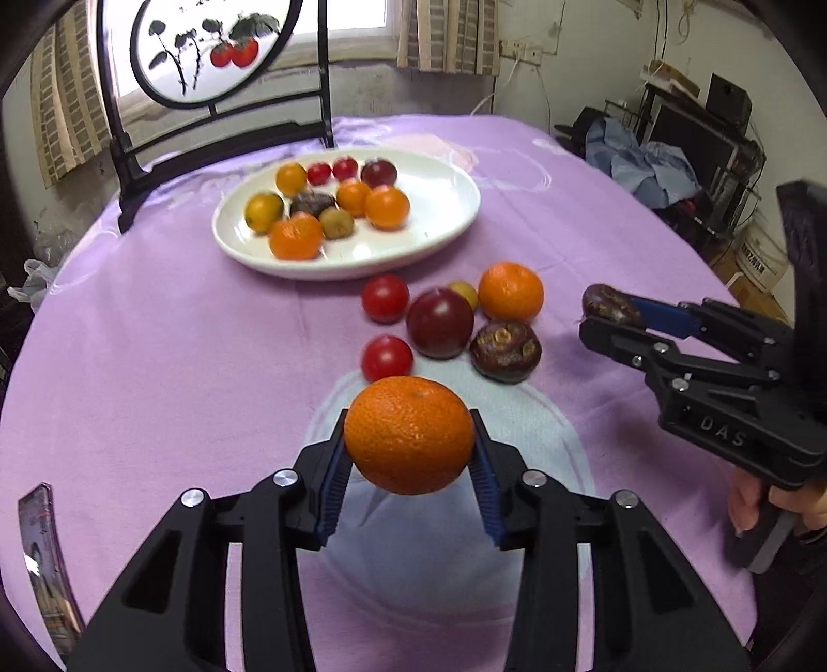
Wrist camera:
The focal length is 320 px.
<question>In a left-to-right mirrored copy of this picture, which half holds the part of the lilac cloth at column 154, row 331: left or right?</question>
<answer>right</answer>
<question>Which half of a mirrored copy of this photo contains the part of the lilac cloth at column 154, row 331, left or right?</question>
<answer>right</answer>
